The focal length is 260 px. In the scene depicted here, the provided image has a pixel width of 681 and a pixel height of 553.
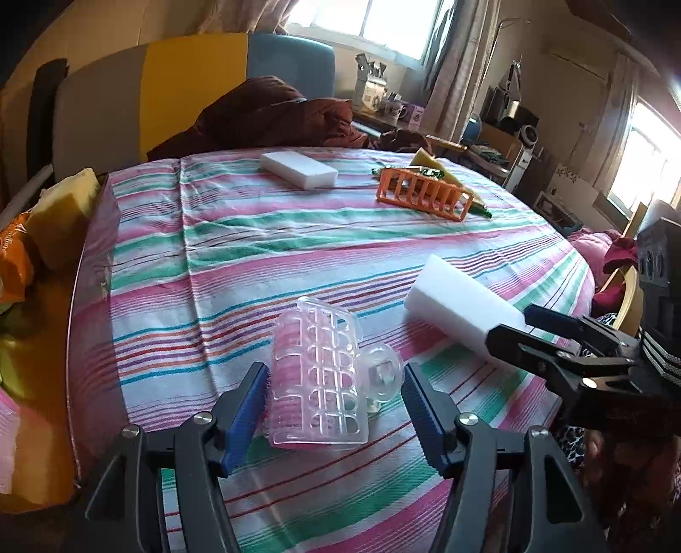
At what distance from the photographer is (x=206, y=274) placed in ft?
0.55

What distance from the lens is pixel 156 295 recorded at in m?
0.15

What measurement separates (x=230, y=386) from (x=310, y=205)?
208 millimetres

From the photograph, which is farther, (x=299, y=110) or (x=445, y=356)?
(x=299, y=110)

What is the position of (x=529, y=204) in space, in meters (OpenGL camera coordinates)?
(1.957, 0.930, -1.971)

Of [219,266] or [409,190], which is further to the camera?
[409,190]

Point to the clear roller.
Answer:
(317, 379)

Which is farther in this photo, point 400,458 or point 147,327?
point 147,327

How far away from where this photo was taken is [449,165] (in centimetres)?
62.7

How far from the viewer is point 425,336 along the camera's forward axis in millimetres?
165

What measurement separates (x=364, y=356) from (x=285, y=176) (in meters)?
0.27

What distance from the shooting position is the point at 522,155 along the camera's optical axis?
4.950 ft

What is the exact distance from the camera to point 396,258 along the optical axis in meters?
0.23

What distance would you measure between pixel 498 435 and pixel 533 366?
0.200ft

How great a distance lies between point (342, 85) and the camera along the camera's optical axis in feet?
3.37

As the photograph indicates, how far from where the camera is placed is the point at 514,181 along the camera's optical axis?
174.7 centimetres

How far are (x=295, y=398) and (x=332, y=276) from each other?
0.11 meters

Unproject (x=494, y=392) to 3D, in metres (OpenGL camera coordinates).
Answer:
(0.105, -0.063, -0.141)
